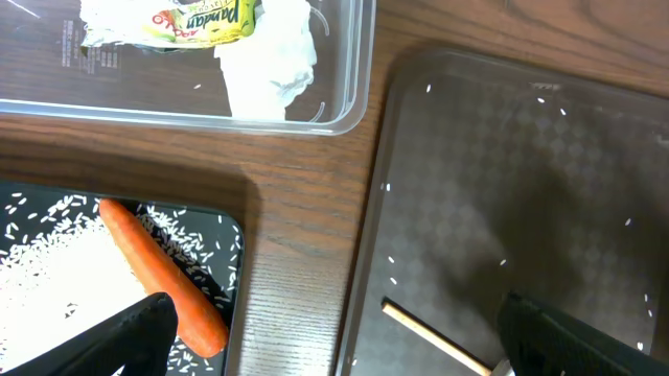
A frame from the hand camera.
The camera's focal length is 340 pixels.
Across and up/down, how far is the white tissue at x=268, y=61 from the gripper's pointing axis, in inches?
2.0 to the left / 1.8 up
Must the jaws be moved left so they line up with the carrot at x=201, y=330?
yes
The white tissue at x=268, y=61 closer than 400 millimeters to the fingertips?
yes
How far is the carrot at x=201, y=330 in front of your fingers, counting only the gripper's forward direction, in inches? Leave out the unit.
4.1
